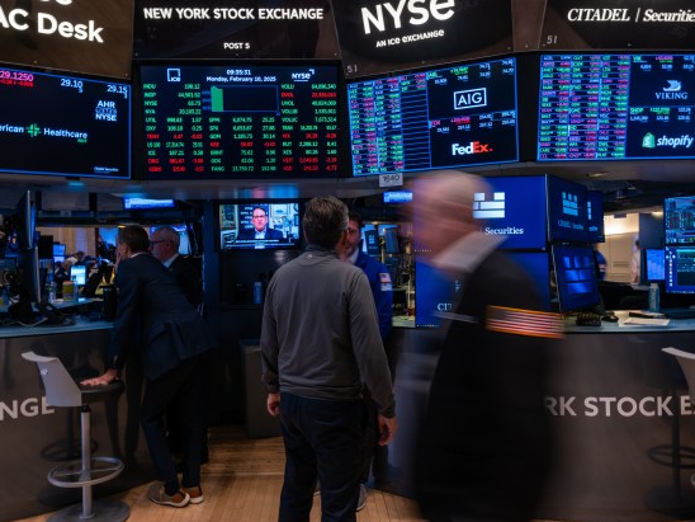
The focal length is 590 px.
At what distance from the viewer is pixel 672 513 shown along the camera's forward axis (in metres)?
3.39

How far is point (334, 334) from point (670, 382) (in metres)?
2.27

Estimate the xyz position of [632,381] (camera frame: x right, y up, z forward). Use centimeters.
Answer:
(162, -68, 338)

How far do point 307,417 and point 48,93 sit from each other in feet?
9.26

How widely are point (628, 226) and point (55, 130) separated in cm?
1178

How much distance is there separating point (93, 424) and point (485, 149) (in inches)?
116

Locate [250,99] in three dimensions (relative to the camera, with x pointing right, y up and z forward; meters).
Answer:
(-0.66, 1.10, 4.01)

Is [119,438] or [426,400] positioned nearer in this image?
[426,400]

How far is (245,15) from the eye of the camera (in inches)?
157

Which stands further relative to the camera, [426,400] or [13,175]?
[13,175]

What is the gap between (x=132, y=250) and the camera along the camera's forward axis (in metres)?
3.62

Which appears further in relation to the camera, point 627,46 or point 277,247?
point 277,247

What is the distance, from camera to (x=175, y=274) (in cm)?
407

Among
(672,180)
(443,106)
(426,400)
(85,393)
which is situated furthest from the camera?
(672,180)

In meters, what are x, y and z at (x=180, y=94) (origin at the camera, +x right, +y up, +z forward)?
(-1.12, 1.12, 3.97)

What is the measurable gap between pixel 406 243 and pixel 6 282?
3601 mm

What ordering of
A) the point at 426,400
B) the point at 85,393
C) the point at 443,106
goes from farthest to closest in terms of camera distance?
the point at 443,106 > the point at 85,393 > the point at 426,400

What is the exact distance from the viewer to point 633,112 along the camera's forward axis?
3638 mm

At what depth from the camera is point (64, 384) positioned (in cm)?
313

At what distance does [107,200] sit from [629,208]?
5726 mm

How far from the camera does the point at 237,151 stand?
4014 millimetres

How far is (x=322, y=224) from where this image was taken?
2.28 metres

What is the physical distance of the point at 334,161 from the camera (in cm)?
407
